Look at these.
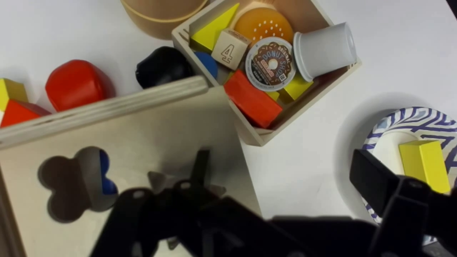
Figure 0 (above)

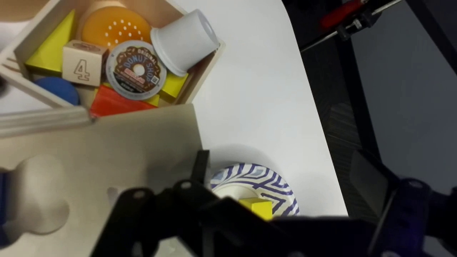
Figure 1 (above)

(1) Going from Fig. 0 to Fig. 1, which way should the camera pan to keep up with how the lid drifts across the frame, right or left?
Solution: left
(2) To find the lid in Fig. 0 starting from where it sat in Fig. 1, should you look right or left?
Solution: right
